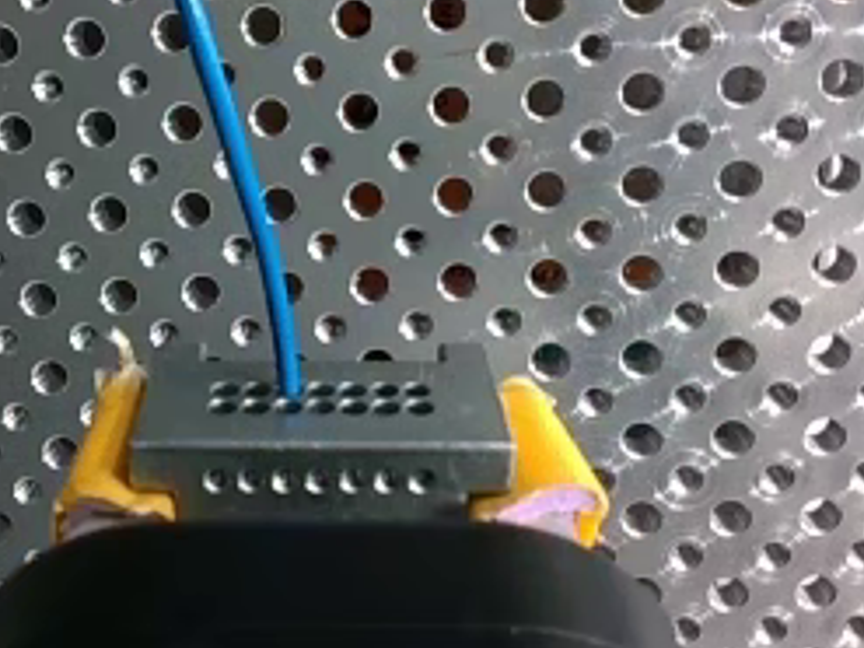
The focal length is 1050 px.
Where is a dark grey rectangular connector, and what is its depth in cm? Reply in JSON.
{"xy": [386, 446], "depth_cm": 11.1}
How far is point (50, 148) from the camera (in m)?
0.243
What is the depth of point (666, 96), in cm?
22.4
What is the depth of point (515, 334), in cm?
24.2
